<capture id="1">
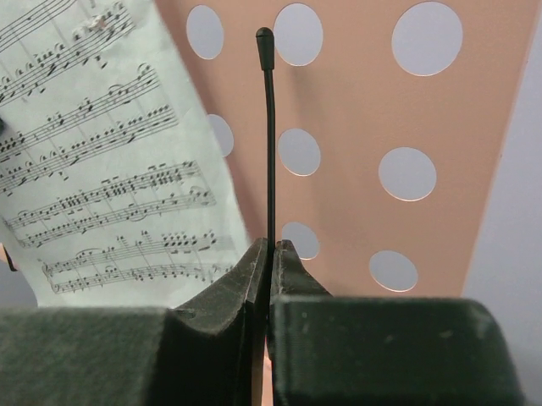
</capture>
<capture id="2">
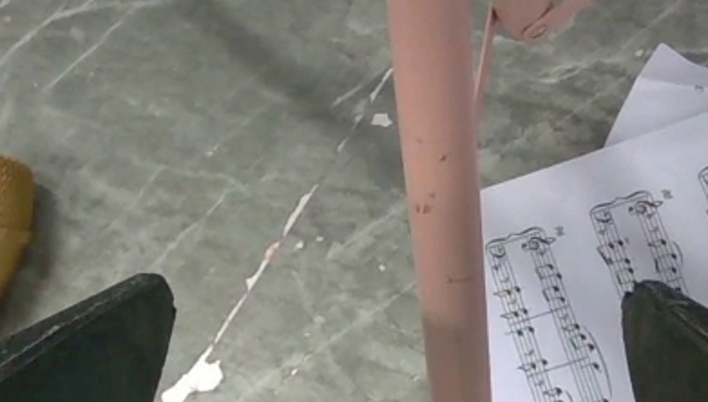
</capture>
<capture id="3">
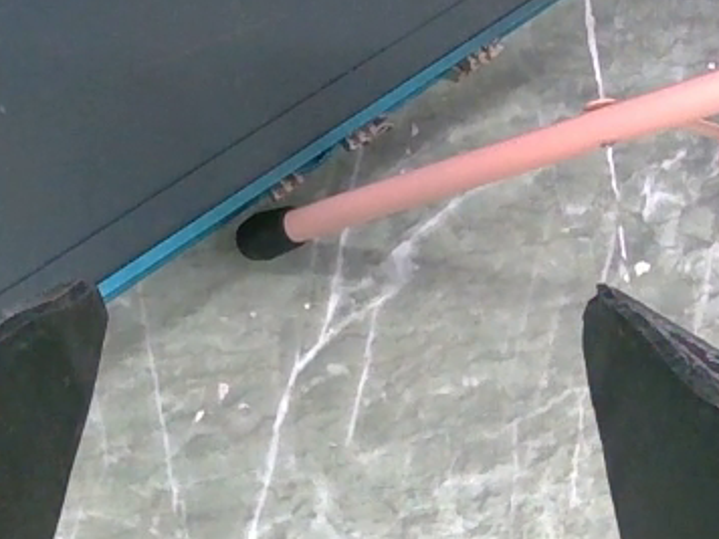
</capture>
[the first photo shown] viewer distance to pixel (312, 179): 15 centimetres
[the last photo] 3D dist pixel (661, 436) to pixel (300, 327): 27 centimetres
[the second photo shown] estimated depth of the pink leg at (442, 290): 15 centimetres
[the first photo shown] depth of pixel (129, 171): 20 centimetres
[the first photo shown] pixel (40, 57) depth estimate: 18 centimetres
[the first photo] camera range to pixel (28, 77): 19 centimetres
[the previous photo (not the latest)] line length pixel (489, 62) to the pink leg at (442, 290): 18 centimetres
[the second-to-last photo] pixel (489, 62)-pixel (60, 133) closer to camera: pixel (489, 62)
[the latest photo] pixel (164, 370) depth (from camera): 35 centimetres
